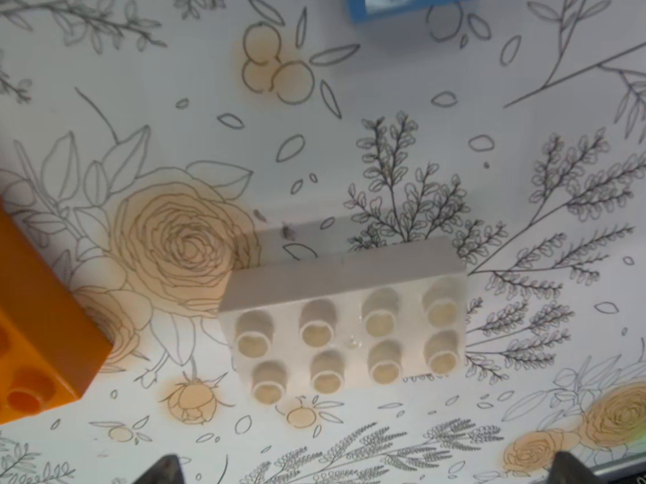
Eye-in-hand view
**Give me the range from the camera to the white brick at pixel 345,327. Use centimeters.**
About 9.9 cm

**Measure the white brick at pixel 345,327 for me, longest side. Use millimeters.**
About 61 mm

